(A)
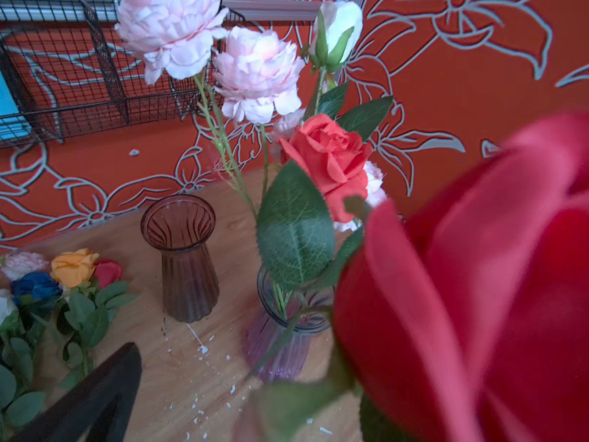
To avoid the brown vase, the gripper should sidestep right.
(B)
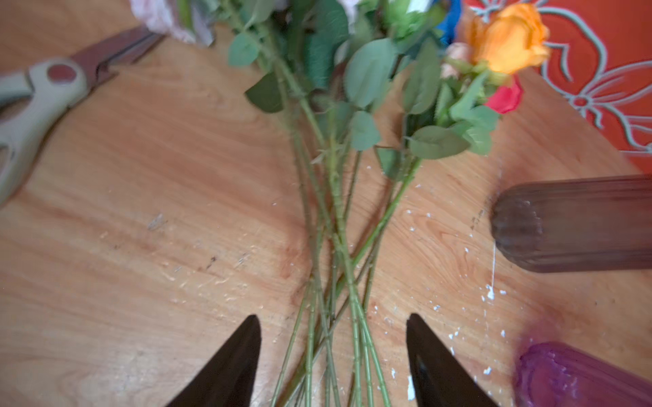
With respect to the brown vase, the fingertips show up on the left side of the frame.
